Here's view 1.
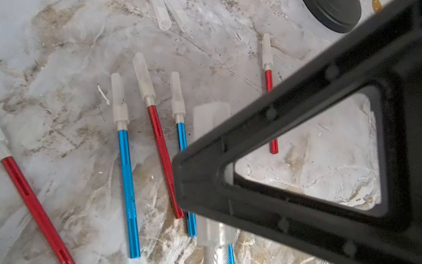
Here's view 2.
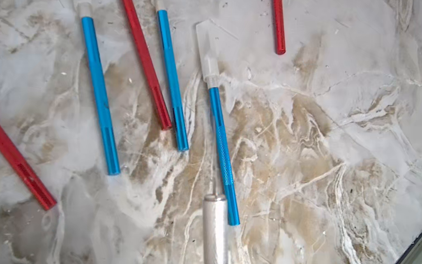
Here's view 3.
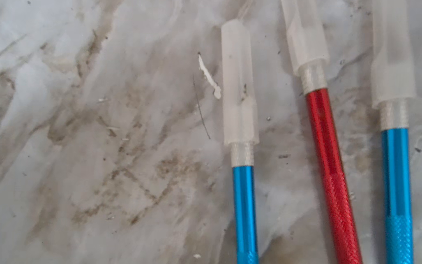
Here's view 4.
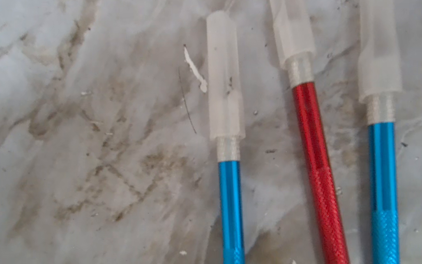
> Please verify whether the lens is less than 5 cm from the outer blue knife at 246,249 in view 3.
No.
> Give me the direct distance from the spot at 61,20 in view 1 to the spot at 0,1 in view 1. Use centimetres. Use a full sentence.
The distance separating the spot at 61,20 in view 1 and the spot at 0,1 in view 1 is roughly 4 cm.
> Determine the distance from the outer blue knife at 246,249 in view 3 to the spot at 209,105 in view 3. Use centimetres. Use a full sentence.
The direct distance between the outer blue knife at 246,249 in view 3 and the spot at 209,105 in view 3 works out to 5 cm.
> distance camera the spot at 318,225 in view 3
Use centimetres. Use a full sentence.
From where the picture was taken, the spot at 318,225 in view 3 is about 10 cm away.
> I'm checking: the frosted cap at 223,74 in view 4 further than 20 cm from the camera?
No.
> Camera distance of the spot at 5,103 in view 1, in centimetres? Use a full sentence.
The spot at 5,103 in view 1 lies at roughly 20 cm from the camera.
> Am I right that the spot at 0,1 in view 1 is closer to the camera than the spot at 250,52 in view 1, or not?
Yes.
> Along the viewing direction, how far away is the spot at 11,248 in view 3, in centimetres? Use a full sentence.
Looking through the camera, the spot at 11,248 in view 3 is about 11 cm away.
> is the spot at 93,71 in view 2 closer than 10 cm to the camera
No.
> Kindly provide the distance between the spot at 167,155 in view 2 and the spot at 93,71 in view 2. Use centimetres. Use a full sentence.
The spot at 167,155 in view 2 and the spot at 93,71 in view 2 sit about 7 cm from each other.
